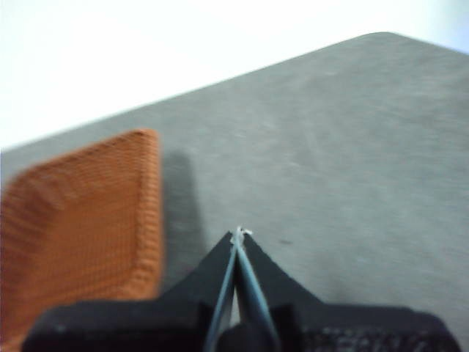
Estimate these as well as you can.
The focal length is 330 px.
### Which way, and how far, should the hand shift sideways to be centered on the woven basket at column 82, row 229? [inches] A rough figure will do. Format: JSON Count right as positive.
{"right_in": -7}

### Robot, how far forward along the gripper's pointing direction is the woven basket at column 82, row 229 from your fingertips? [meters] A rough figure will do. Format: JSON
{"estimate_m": 0.20}

